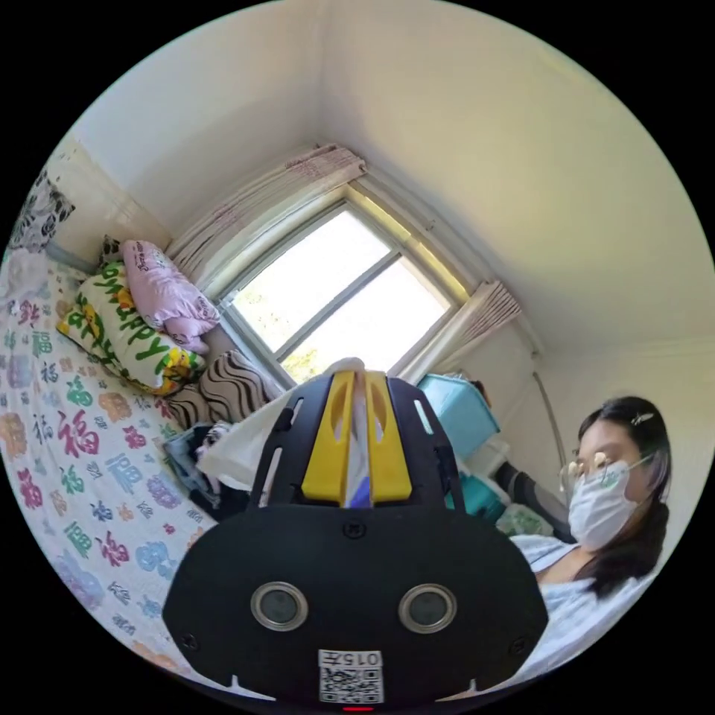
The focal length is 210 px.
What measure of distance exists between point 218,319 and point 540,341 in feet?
10.185

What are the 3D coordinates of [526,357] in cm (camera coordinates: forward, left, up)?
(184.6, -180.8, 6.6)

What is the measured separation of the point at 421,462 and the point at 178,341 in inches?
57.95

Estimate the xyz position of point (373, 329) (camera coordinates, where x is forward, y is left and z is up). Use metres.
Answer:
(1.926, -0.125, 0.319)

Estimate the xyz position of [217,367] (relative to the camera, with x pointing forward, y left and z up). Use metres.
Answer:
(1.203, 0.941, -0.024)

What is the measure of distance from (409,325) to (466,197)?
135.3cm

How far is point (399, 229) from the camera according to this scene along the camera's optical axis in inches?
75.27

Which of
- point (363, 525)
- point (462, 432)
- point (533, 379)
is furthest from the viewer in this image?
point (533, 379)

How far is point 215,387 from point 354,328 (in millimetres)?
1251

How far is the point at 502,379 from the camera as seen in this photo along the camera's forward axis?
1747 mm

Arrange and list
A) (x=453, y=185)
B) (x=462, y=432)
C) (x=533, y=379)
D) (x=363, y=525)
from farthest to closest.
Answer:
(x=533, y=379)
(x=453, y=185)
(x=462, y=432)
(x=363, y=525)

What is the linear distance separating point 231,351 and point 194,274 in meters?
0.840

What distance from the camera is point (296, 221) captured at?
1.806 meters

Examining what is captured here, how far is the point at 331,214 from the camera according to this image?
6.535ft

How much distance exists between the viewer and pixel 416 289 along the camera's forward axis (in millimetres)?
2044

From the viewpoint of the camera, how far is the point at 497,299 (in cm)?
171.0

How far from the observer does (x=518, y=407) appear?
1703mm

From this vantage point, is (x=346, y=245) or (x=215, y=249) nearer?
(x=215, y=249)

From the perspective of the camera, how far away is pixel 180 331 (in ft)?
3.259

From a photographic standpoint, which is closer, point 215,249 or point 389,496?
point 389,496

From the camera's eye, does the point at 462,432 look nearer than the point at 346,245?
Yes

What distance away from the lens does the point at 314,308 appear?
1876 millimetres

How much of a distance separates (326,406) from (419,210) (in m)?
2.490
